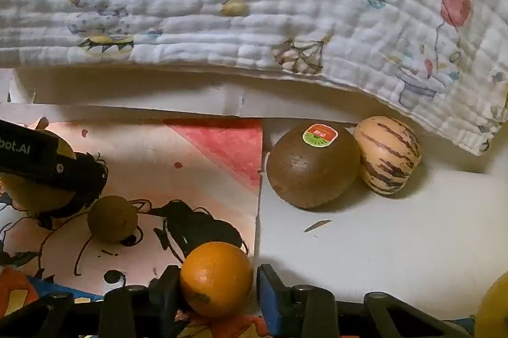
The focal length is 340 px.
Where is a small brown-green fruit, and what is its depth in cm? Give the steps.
Pixel: (112, 218)
Endpoints: (113, 195), (113, 244)
Span in the image = 244 − 195 = 49 px
Actual span ≈ 2.8 cm
Depth = focal length × actual span ÷ span in the image = 340 × 2.8 ÷ 49 = 19.4 cm
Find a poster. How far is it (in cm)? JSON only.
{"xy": [169, 169], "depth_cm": 24.7}
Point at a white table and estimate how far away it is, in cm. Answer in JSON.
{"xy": [398, 234], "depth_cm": 19.3}
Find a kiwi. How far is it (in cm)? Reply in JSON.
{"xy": [314, 167], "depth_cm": 19.1}
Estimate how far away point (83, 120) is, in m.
0.282
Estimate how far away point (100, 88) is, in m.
0.236
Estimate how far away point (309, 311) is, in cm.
8.2
